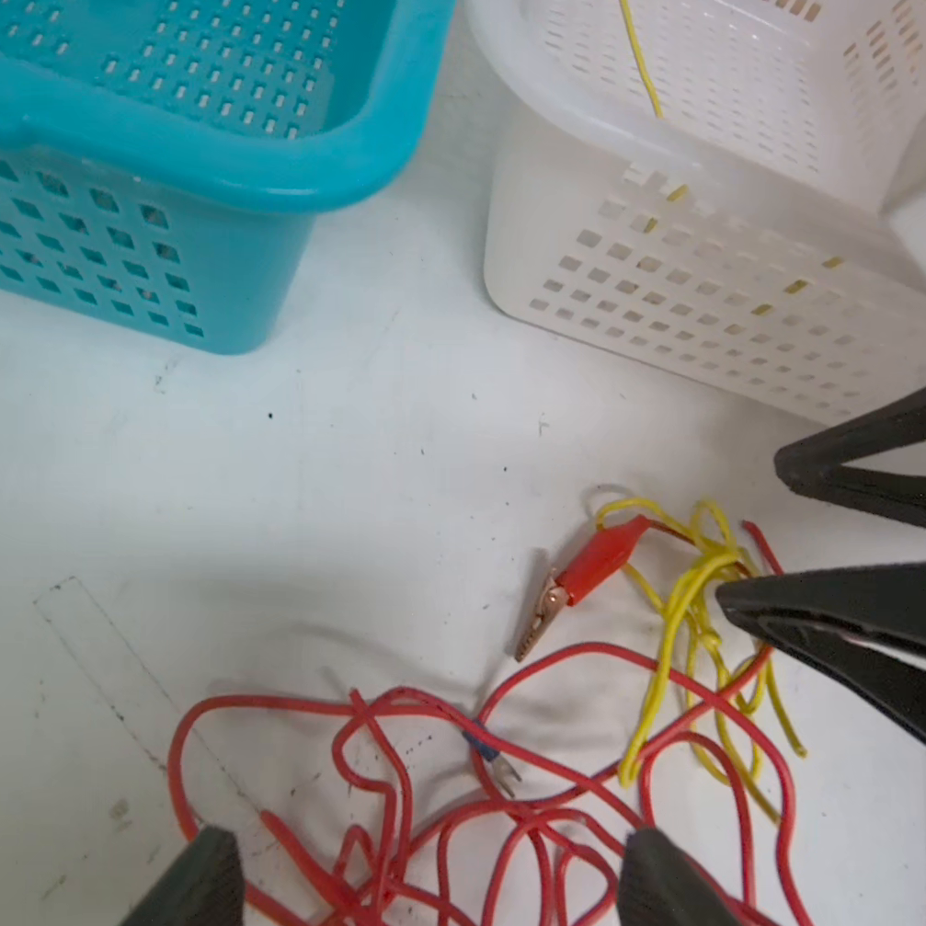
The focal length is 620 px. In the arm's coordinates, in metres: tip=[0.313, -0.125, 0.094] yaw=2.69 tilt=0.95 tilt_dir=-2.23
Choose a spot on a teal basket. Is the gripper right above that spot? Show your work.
Teal basket: at (95, 137)
Spot straight below the gripper: (341, 857)
Offset right in the picture ≈ -0.065 m
Offset up in the picture ≈ 0.101 m
Picture right, in the arm's axes = (cos(yaw), sin(yaw)) = (cos(2.69), sin(2.69)) = (-0.900, 0.436)
Picture up, in the arm's axes = (-sin(yaw), cos(yaw)) = (-0.436, -0.900)
Move = offset right * picture right + offset up * picture up = -0.065 * (-0.900, 0.436) + 0.101 * (-0.436, -0.900) = (0.014, -0.119) m
Target = tip + move = (0.313, -0.125) + (0.014, -0.119) = (0.327, -0.244) m
Distance to move = sqrt(0.014^2 + (-0.119)^2) = 0.120 m
Lined up (within 0.02 m)? 0.120 >= 0.02, so no
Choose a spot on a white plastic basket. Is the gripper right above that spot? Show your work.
White plastic basket: at (744, 279)
Spot straight below the gripper: (341, 857)
Offset right in the picture ≈ 0.100 m
Offset up in the picture ≈ 0.144 m
Picture right, in the arm's axes = (cos(yaw), sin(yaw)) = (cos(2.69), sin(2.69)) = (-0.900, 0.436)
Picture up, in the arm's axes = (-sin(yaw), cos(yaw)) = (-0.436, -0.900)
Move = offset right * picture right + offset up * picture up = 0.100 * (-0.900, 0.436) + 0.144 * (-0.436, -0.900) = (-0.153, -0.086) m
Target = tip + move = (0.313, -0.125) + (-0.153, -0.086) = (0.160, -0.211) m
Distance to move = sqrt((-0.153)^2 + (-0.086)^2) = 0.176 m
Lined up (within 0.02 m)? 0.176 >= 0.02, so no
